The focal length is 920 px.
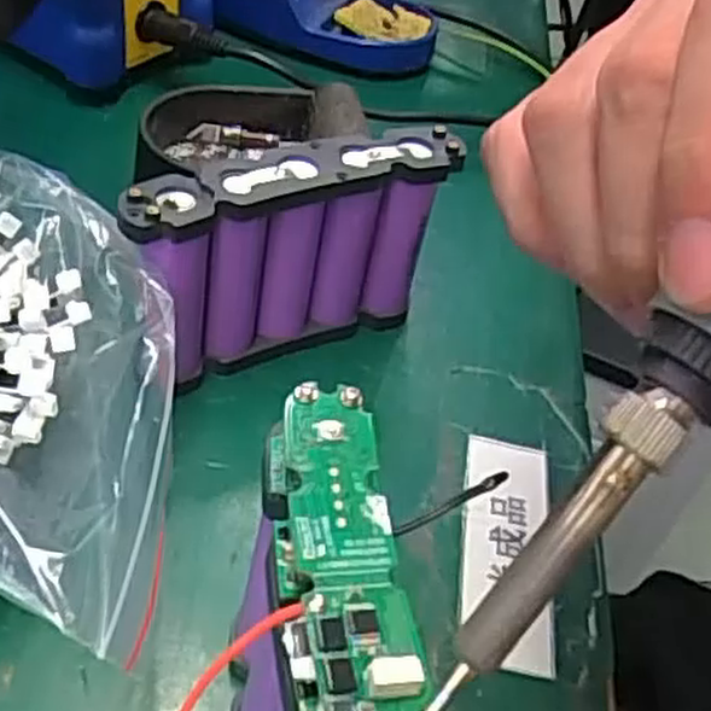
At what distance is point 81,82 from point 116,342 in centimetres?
22.1

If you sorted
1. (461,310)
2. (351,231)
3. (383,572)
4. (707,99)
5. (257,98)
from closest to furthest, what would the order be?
(707,99) < (383,572) < (351,231) < (461,310) < (257,98)

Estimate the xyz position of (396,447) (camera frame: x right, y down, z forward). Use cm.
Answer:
(1.3, 3.0, 31.2)

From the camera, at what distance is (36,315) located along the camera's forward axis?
23.9 centimetres

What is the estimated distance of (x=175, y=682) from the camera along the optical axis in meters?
0.244

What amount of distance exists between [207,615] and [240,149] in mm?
231

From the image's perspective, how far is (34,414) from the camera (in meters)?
0.225

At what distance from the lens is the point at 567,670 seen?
266 millimetres

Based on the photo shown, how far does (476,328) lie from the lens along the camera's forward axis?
14.61 inches

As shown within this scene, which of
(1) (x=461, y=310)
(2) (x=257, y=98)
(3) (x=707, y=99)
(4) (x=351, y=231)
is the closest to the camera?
(3) (x=707, y=99)

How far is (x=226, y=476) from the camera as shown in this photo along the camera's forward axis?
0.291 m

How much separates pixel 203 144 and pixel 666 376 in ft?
1.007

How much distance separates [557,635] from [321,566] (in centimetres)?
12.6

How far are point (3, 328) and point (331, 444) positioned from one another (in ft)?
0.317

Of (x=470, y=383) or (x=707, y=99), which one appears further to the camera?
(x=470, y=383)

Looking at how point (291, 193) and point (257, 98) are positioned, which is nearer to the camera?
point (291, 193)

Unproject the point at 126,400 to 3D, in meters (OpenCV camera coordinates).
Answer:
(-0.063, 0.012, 0.250)

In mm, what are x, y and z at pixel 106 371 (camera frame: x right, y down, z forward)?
(-69, 4, 254)

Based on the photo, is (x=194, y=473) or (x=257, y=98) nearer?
(x=194, y=473)

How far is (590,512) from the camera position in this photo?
150mm

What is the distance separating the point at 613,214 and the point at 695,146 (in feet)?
0.079

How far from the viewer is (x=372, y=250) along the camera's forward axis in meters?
0.329

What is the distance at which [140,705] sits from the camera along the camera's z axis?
23.8 cm
